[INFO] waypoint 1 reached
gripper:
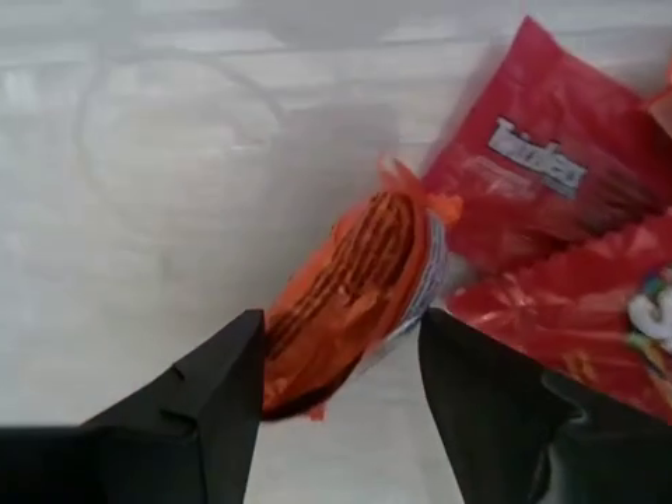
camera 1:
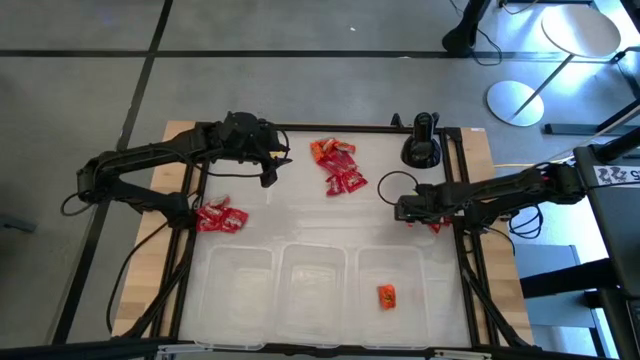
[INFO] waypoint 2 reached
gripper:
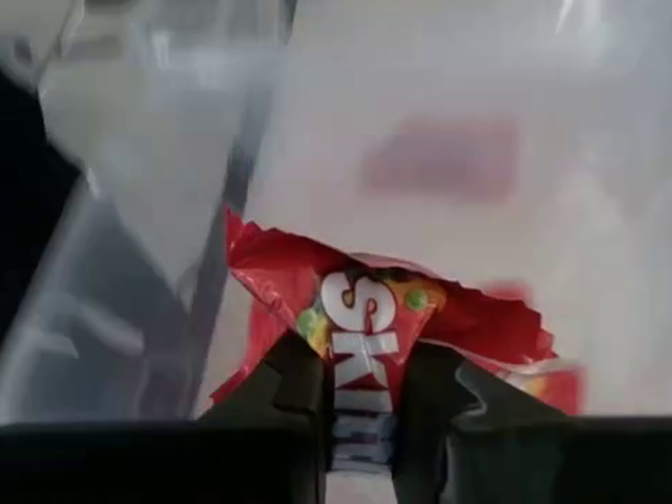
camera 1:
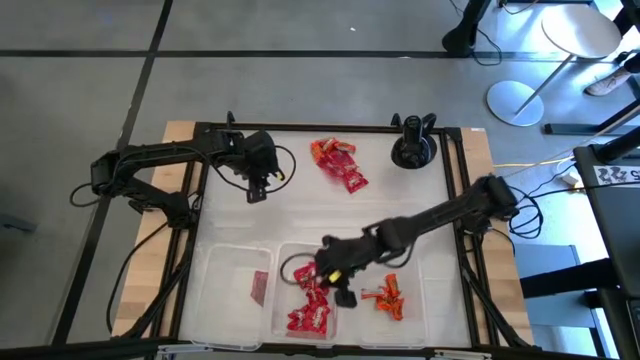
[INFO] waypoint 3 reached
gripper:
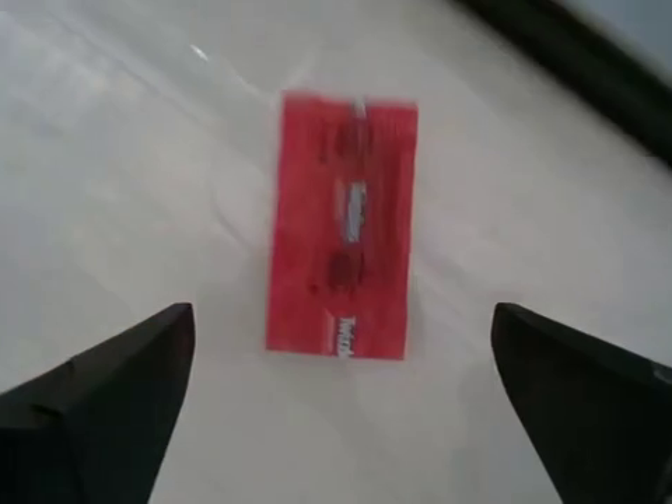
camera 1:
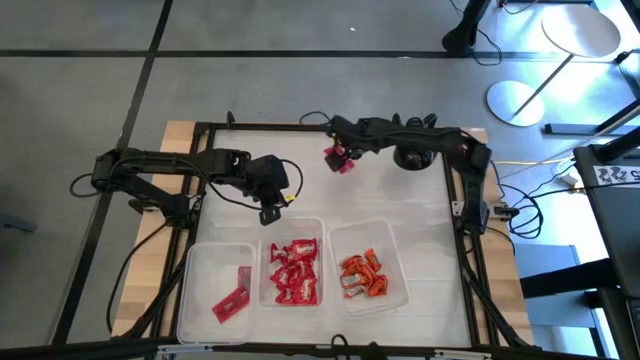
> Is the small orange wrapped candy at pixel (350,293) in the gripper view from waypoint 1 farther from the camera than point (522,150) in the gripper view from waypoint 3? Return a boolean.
false
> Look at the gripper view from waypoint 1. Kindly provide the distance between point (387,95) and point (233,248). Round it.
2 inches
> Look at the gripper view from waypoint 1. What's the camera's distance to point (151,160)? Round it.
5 inches
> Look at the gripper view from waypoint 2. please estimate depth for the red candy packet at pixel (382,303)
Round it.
3 inches
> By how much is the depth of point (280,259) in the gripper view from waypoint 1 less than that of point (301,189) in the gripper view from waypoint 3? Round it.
3 inches
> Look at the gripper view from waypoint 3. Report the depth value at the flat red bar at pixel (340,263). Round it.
8 inches
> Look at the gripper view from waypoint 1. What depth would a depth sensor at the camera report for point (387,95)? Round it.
5 inches
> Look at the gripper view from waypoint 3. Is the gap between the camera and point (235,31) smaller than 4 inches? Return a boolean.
false
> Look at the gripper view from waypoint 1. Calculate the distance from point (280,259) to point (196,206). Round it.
1 inch
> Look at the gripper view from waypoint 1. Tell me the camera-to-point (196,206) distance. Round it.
5 inches
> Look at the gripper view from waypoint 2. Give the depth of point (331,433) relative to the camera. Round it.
3 inches
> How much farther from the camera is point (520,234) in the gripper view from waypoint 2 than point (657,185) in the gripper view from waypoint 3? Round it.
3 inches
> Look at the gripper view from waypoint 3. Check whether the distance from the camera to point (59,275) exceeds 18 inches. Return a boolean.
false
